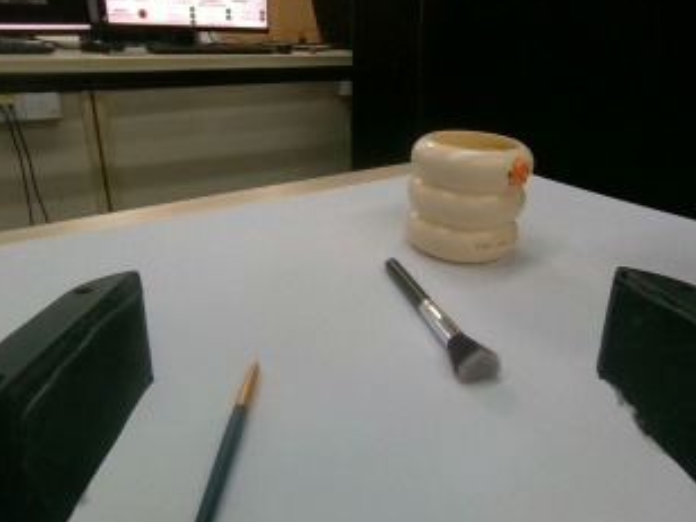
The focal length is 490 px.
(1) Distance between point x=186, y=120 and point x=111, y=231 please
Options: 0.597 m | 5.315 m | 1.238 m | 2.565 m
Solution: 1.238 m
(2) How far from the camera would you say point x=389, y=41 is?
Options: 0.840 m | 1.474 m | 2.586 m
Solution: 1.474 m
(3) Point x=362, y=220 vs point x=561, y=367: is the first one nearer the camera?
Options: Yes | No
Solution: No
(4) I need to know which is nearer the camera, point x=186, y=120 or point x=272, y=403.
Options: point x=272, y=403 | point x=186, y=120
Solution: point x=272, y=403
(5) What's the distance to point x=624, y=229 from the camera position?
Options: 0.250 m | 0.119 m | 0.527 m | 1.108 m
Solution: 0.527 m
(6) How far off is point x=272, y=403 from point x=624, y=229?
Options: 0.185 m | 0.673 m | 0.285 m | 0.438 m
Solution: 0.438 m
(7) how far point x=362, y=220 from point x=389, y=41
Options: 1.144 m | 2.345 m
Solution: 1.144 m
